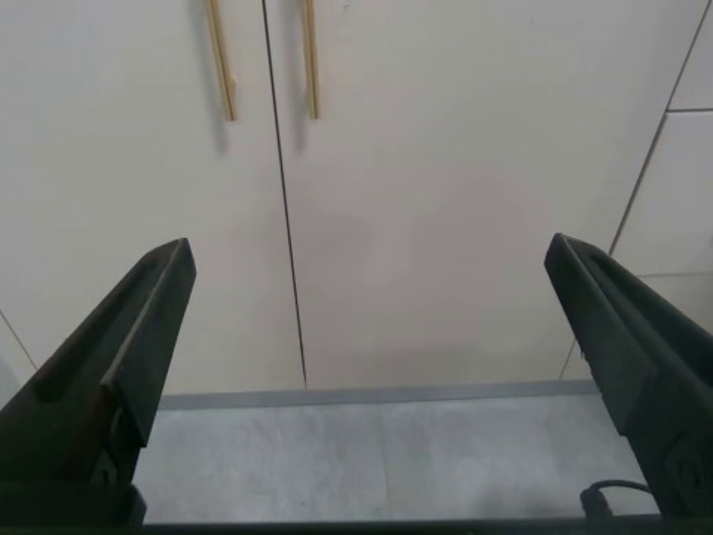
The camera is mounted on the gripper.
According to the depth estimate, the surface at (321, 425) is 80.2cm from the camera.
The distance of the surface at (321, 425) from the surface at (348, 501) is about 13.1cm.
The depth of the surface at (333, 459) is 75.9cm.
